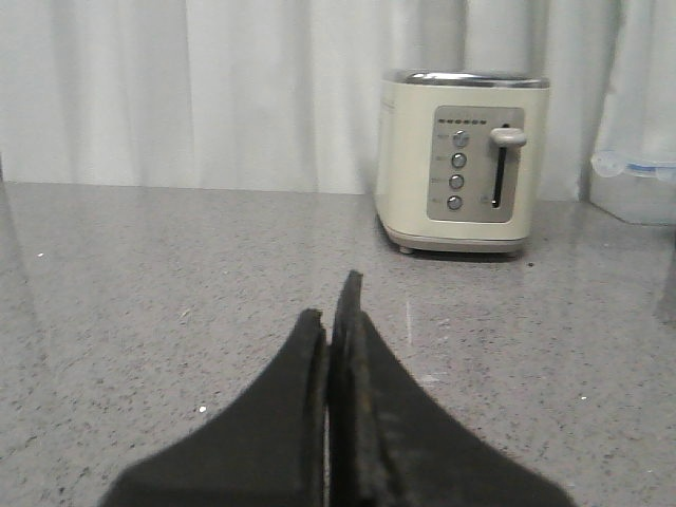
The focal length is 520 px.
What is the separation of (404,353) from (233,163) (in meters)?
0.474

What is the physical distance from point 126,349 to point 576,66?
2.080 feet

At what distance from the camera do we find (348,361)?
9.6 cm

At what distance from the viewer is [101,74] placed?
0.705 metres

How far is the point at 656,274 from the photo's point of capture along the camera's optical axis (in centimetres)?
50.4

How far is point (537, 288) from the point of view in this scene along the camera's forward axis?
0.461m

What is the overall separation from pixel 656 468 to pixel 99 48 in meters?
0.735

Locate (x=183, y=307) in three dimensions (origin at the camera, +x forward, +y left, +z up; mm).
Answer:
(410, 122, -59)

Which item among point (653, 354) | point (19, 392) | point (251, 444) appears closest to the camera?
point (251, 444)

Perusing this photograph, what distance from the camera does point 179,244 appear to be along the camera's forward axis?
21.49 inches

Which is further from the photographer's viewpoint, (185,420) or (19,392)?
(19,392)

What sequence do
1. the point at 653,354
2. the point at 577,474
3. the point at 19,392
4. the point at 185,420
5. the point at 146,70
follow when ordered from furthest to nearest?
the point at 146,70 → the point at 653,354 → the point at 19,392 → the point at 185,420 → the point at 577,474

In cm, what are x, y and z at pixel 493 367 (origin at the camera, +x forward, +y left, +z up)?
(34.1, -10.1, -8.8)

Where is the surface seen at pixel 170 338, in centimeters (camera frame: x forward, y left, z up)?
(36.6, 11.7, -7.4)

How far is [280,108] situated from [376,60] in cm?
14.5

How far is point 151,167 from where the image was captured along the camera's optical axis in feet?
2.453

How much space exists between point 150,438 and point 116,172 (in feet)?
1.843

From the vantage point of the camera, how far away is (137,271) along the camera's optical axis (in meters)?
0.475

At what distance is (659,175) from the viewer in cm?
64.1

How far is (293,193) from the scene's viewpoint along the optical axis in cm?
76.3

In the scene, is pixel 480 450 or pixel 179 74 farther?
pixel 179 74

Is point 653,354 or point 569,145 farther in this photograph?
point 569,145

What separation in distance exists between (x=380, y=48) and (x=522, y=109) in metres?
0.288
